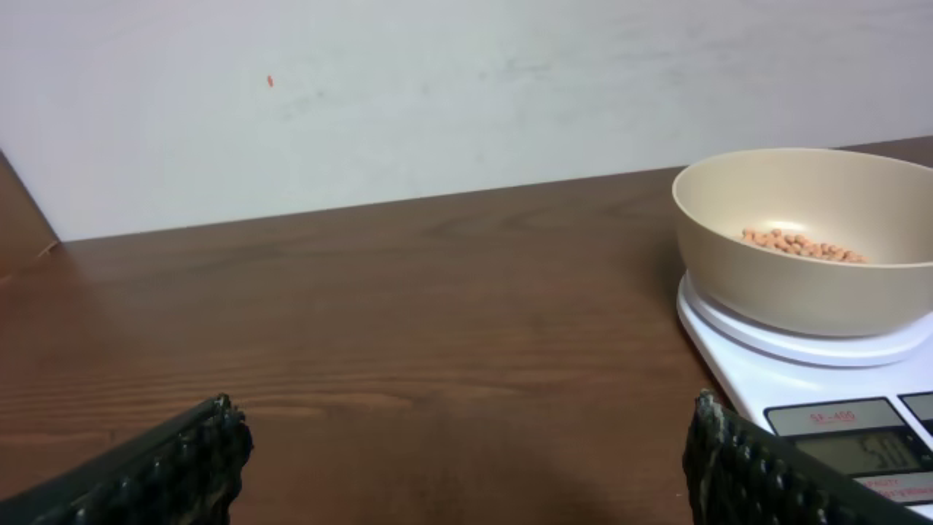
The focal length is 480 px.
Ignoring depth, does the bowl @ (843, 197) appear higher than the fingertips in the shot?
Yes.

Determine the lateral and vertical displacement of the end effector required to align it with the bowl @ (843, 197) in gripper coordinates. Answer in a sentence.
In the gripper frame, pointing the fingers straight at the bowl @ (843, 197) calls for a shift of 266 mm to the right and 33 mm down.

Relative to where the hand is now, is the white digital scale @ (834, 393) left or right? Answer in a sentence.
The lateral correction needed for the white digital scale is to the right.

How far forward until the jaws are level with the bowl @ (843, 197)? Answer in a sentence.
The forward distance from the fingertips along the tool axis to the bowl is 250 mm.

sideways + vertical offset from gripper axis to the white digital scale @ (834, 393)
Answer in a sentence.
The alignment correction needed for the white digital scale @ (834, 393) in the tool frame is 201 mm to the right and 105 mm down.

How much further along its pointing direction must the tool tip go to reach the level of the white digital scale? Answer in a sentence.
Moving straight along its axis, the tool tip reaches the level of the white digital scale after 130 mm.

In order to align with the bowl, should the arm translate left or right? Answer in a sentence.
With the gripper as reference, the bowl sits to the right.

